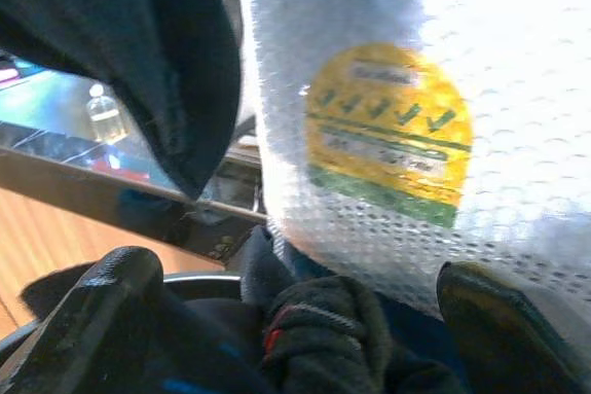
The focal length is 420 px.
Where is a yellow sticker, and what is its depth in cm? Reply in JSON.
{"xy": [389, 129], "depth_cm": 18.6}
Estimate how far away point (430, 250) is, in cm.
21.3
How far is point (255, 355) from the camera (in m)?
0.151
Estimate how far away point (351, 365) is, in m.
0.137
